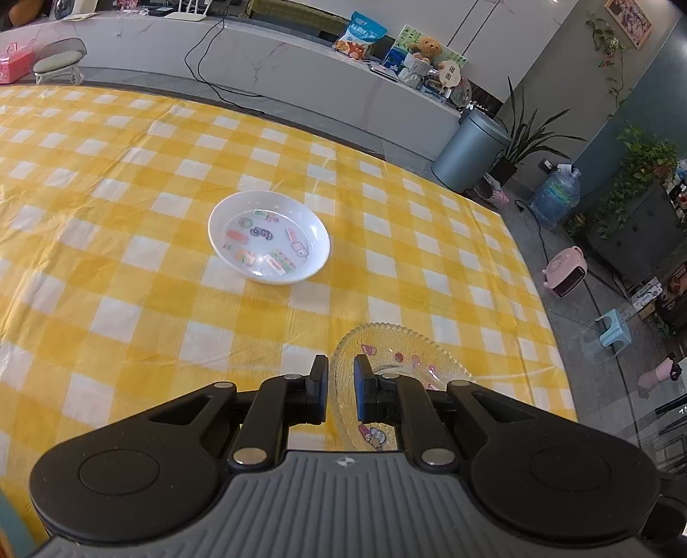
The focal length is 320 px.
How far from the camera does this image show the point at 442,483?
5.1 cm

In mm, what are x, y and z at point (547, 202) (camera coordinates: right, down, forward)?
(1383, -578, 1821)

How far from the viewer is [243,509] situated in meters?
0.043

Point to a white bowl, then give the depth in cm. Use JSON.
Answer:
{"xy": [269, 237], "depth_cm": 24.9}

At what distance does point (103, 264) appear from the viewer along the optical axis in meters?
0.176

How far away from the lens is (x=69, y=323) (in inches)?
5.66

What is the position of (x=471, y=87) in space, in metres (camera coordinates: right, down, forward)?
(0.712, -1.125, 1.449)

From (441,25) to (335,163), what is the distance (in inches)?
60.15

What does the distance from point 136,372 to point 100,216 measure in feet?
0.437

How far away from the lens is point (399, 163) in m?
1.406

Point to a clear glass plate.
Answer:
[404, 365]

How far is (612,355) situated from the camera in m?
1.365

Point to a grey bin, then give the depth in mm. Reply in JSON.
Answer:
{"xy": [470, 148], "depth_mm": 1319}

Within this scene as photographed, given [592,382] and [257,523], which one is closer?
[257,523]

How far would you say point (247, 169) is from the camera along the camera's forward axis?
29.4 centimetres

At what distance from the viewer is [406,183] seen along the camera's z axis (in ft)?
1.353

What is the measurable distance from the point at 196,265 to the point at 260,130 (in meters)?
0.225

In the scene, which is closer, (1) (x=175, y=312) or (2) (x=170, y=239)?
(1) (x=175, y=312)

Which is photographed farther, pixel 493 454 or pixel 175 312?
pixel 175 312

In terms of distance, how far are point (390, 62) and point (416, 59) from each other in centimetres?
14.9

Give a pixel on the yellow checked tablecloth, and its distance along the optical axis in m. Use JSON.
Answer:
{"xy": [129, 223], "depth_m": 0.203}
